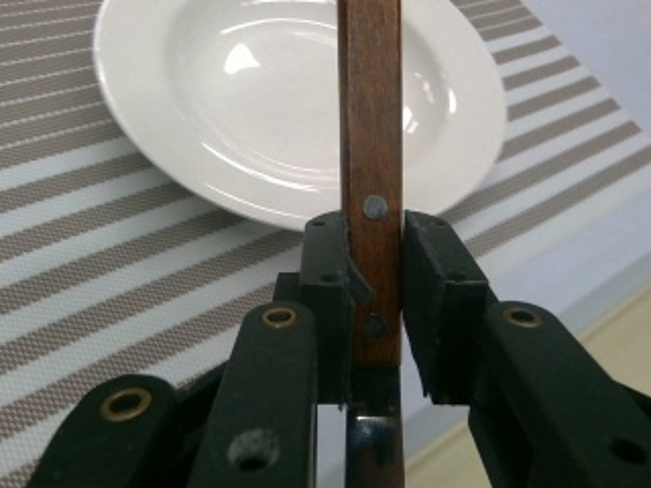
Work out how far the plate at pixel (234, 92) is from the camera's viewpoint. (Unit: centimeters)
24.2 centimeters
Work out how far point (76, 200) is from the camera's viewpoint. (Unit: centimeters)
20.4 centimeters
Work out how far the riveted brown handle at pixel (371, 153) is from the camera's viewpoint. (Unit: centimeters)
9.4 centimeters
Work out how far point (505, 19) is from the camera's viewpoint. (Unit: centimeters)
34.5 centimeters
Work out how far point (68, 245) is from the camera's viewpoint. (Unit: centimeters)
19.4 centimeters
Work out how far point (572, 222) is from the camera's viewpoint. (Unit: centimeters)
26.6 centimeters
